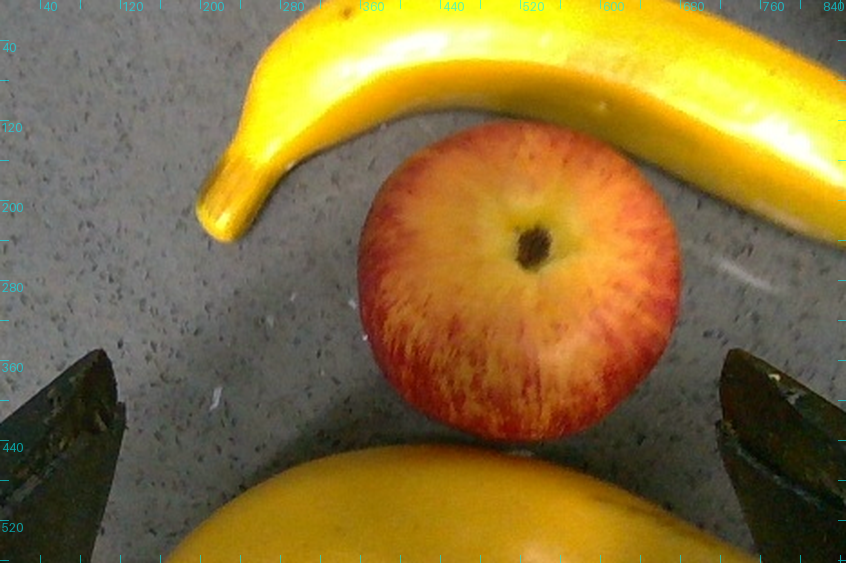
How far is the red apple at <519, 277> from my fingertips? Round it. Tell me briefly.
4 centimetres away.
